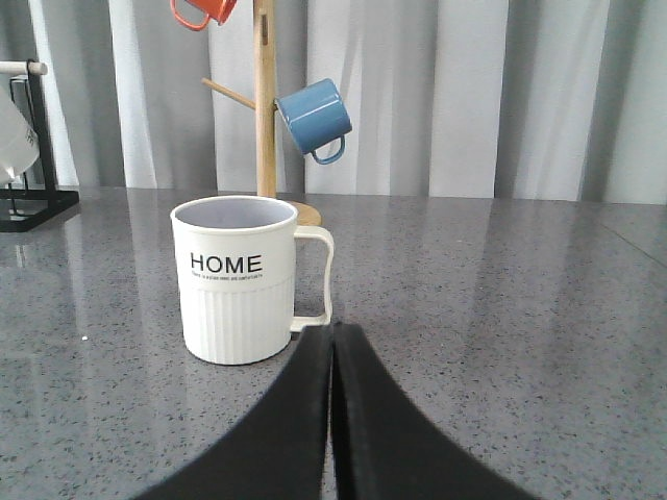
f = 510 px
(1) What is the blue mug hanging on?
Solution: A wooden mug stand
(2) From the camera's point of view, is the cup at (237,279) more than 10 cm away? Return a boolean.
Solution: True
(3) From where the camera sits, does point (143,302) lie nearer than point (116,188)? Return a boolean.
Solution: True
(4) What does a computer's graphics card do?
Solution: It produces the images that are shown on the screen.
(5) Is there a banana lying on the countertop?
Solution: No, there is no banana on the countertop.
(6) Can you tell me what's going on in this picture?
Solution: A white mug with the word HOME on it stands on a speckled dark grey surface, with more cups hanging from racks behind it and a pale curtain-like backdrop, while a dark gripper part pokes in from below.
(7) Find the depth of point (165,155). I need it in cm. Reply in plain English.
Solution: Seen from the camera, point (165,155) lies at a depth of 72.2 cm.
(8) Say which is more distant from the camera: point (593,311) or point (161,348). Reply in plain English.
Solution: As for point (593,311) and point (161,348), the farther away is point (593,311).
